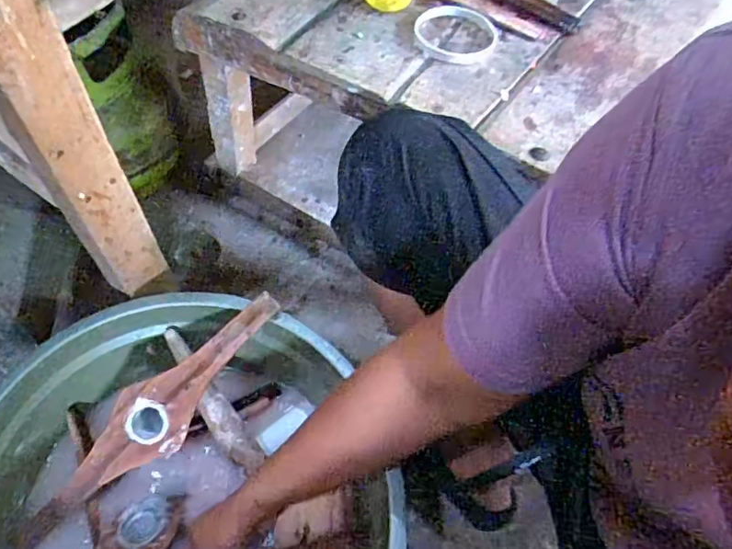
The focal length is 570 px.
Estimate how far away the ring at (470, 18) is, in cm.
62.2
